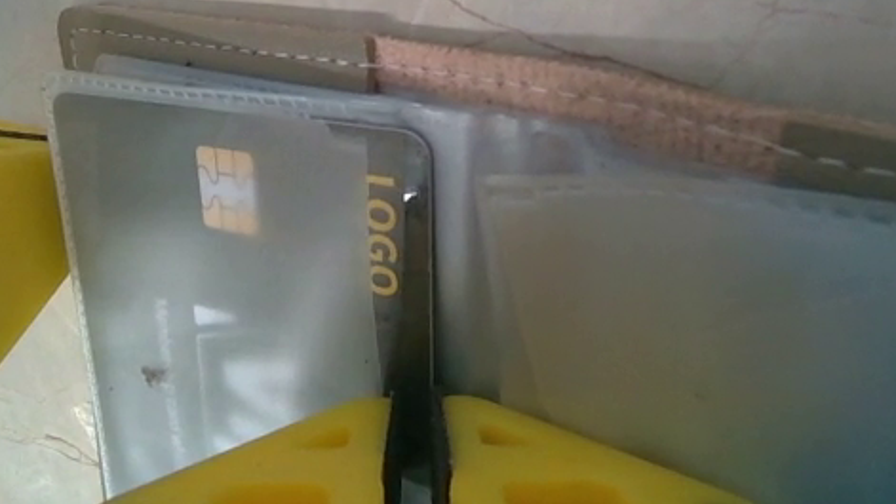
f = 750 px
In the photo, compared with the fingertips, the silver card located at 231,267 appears higher.
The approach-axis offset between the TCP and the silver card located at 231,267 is 1.2 cm.
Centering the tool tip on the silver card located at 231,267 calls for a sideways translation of 2.4 cm to the left.
